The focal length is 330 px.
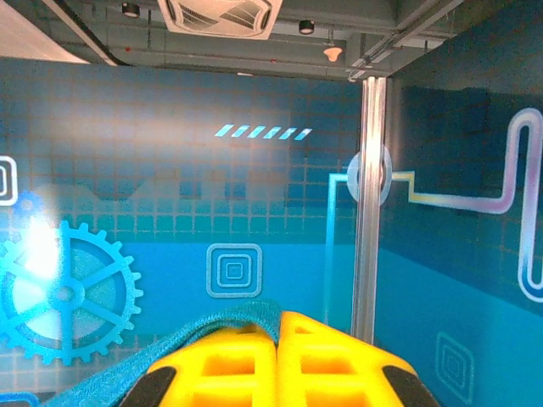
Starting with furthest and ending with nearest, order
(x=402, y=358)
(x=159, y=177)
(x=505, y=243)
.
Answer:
(x=159, y=177), (x=402, y=358), (x=505, y=243)

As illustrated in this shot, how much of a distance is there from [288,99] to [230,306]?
44.0cm

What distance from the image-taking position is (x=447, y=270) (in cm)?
47.7

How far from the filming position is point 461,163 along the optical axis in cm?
45.6

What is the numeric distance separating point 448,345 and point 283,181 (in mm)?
400

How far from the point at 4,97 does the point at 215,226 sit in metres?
0.445

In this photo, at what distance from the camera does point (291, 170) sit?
2.234 feet

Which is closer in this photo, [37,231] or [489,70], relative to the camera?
[489,70]

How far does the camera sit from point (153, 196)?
649 millimetres

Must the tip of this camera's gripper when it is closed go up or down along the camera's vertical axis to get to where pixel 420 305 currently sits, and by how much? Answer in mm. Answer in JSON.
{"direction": "down", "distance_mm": 126}

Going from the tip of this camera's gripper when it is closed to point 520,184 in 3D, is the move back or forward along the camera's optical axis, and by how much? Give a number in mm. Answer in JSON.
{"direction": "forward", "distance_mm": 274}

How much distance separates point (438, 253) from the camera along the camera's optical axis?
497mm

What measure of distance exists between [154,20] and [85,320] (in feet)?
10.299

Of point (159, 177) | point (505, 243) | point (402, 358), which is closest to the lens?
point (505, 243)

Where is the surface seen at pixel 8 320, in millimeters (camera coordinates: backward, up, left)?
(-628, -218, 506)

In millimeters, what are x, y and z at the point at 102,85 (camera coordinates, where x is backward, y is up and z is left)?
(-615, 228, 319)

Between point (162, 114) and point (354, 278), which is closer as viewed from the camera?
point (162, 114)

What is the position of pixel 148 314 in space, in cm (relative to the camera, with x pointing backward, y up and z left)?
(-66.7, -21.7, 25.0)

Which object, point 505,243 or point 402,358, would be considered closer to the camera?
point 505,243

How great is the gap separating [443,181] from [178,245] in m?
0.488

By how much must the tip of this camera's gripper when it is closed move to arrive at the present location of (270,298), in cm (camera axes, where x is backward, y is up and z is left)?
(-60.6, -15.7, 0.7)

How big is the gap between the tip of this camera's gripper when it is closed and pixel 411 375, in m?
0.041

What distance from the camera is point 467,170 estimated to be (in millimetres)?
443

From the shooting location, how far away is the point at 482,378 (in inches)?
16.18

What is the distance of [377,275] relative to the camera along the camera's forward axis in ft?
2.223

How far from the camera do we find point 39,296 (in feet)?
2.079

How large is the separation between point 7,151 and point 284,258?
0.560 m
